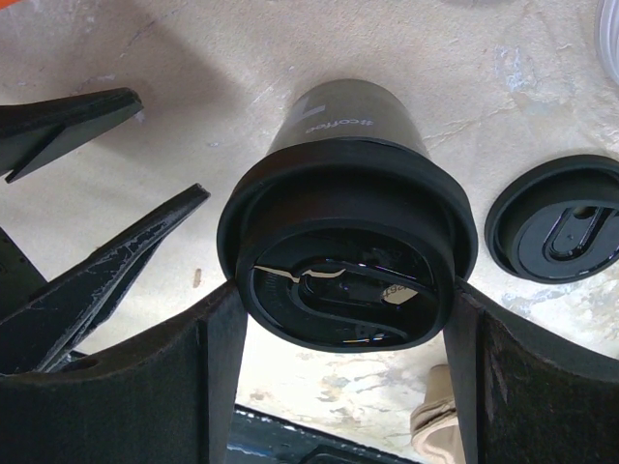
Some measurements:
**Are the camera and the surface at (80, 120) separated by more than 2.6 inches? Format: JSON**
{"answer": true}

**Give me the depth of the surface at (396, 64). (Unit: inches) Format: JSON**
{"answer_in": 7.3}

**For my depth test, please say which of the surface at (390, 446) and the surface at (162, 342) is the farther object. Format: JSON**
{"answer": "surface at (390, 446)"}

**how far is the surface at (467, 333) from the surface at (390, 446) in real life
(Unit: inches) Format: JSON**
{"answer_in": 16.0}

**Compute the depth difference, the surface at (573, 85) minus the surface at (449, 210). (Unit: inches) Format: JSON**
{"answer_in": 2.5}

